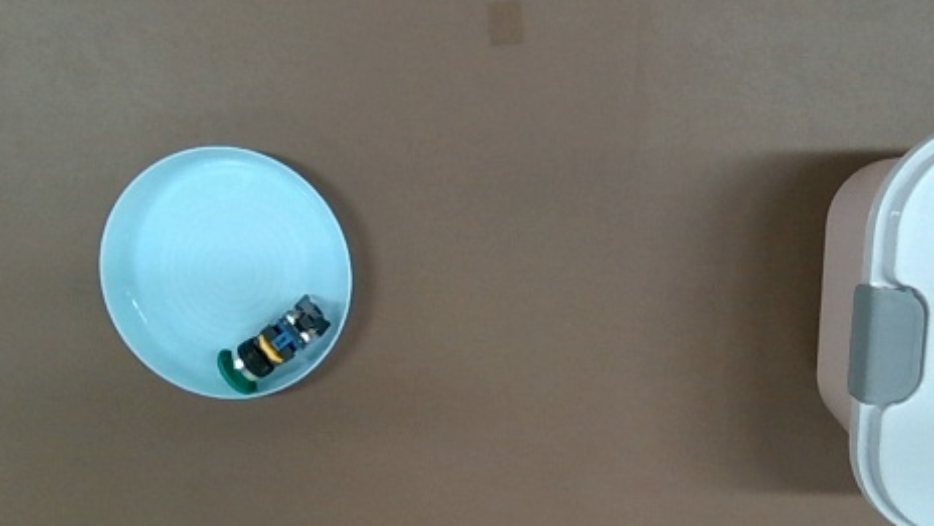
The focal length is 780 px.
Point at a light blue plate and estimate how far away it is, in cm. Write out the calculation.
Position in the image: (214, 242)
Edge pixels: (101, 273), (351, 273)
Apparent size = 351 - 101 = 250 px
Actual size ~ 18.5 cm
Distance = focal length * actual size / apparent size = 780 * 18.5 / 250 = 57.7 cm
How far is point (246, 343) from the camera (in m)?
0.557
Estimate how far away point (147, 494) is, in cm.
61.6
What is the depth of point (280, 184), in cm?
56.5
